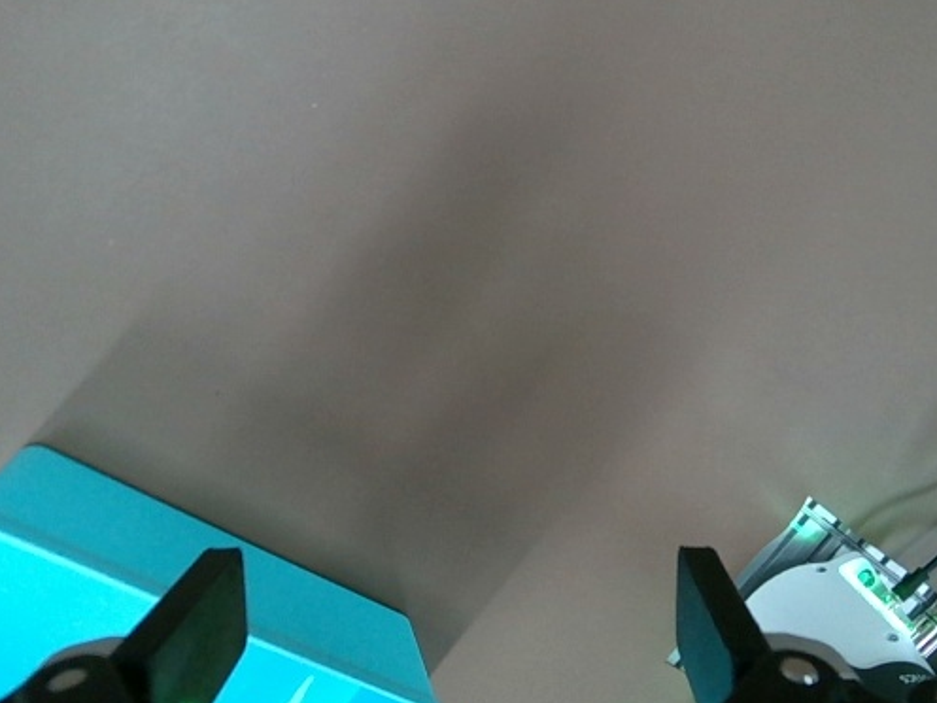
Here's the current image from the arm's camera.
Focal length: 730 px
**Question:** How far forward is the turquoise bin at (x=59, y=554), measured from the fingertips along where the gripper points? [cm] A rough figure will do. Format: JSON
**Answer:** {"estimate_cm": 21}

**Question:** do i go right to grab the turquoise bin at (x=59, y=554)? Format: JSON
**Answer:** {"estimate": false}

